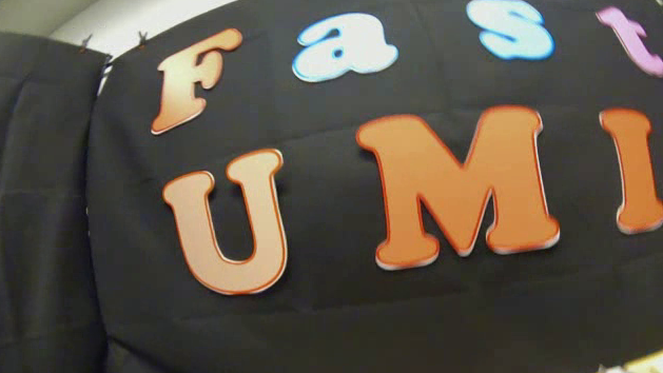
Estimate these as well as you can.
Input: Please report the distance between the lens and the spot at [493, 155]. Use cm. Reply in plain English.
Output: About 57.5 cm.
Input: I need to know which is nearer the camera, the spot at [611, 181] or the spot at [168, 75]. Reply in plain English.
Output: That would be the spot at [611, 181].
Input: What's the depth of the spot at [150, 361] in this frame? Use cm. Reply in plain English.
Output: 69.8 cm.
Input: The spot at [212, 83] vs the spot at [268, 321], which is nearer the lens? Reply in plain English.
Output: It looks like the spot at [268, 321] is nearer.
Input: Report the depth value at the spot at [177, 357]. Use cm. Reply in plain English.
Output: The depth is 68.1 cm.
